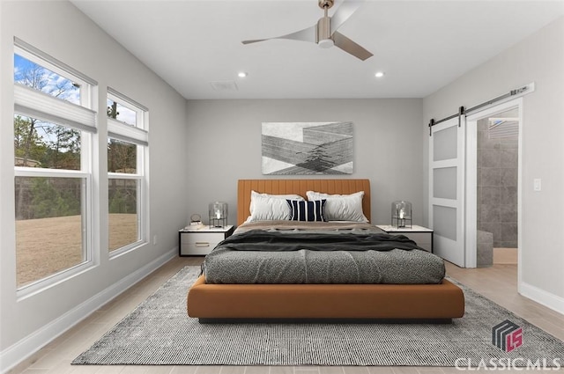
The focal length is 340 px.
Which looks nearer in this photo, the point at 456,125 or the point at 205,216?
the point at 456,125

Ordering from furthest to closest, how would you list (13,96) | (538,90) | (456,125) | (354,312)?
(456,125) > (538,90) > (354,312) > (13,96)

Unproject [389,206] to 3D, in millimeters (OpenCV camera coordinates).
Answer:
(1749, 314, 5500)

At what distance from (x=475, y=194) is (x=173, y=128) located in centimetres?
423

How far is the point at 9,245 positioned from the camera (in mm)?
2078

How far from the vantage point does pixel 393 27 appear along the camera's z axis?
10.0ft

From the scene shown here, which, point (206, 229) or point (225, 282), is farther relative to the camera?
point (206, 229)

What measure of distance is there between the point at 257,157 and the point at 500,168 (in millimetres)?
4045

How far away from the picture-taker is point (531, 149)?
3.24 m

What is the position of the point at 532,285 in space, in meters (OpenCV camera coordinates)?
(2.38, 0.94, 3.22)

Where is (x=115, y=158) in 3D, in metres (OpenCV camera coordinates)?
(-1.76, -0.30, 3.58)

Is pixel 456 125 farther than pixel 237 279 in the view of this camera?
Yes

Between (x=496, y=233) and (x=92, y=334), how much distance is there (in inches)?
230

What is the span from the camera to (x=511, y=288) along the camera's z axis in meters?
3.59

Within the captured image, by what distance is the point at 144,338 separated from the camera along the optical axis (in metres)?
2.40

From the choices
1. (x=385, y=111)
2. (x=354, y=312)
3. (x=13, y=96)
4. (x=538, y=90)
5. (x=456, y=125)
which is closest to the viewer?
(x=13, y=96)

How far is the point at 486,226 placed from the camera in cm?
564

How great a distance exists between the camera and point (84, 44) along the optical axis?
9.37 ft

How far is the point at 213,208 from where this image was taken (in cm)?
529

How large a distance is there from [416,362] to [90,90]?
11.0 feet

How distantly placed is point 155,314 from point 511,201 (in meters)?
5.66

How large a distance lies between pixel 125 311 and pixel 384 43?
11.5ft

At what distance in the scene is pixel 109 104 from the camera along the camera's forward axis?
349cm
